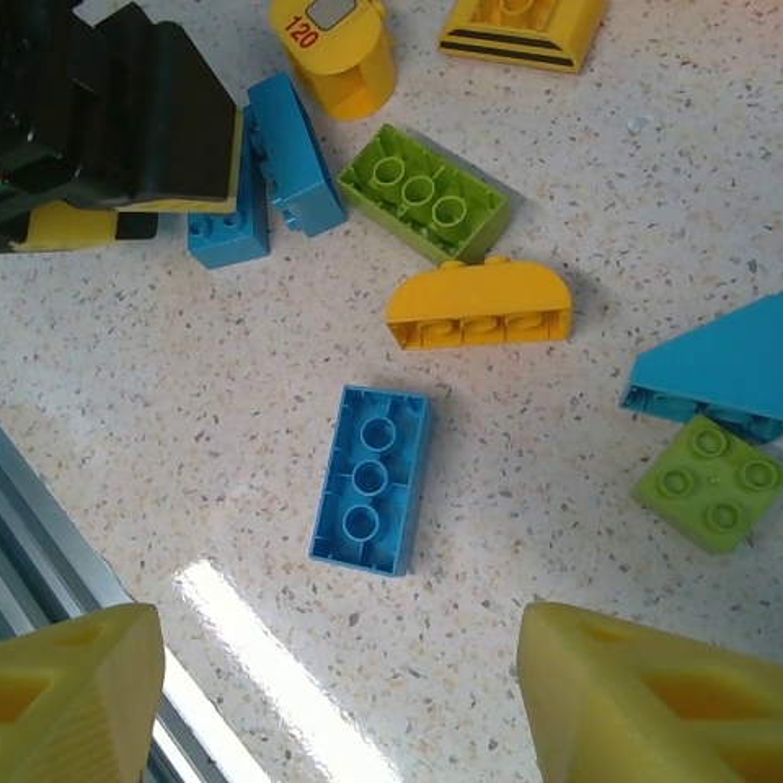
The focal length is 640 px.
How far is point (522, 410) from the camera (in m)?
0.237
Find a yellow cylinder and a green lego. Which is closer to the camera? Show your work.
Yellow cylinder: at (336, 39), depth ≈ 26.9 cm
Green lego: at (713, 482), depth ≈ 19.4 cm
Depths: 19.4 < 26.9
Closer: green lego
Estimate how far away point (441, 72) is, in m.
0.287
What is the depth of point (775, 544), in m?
0.202
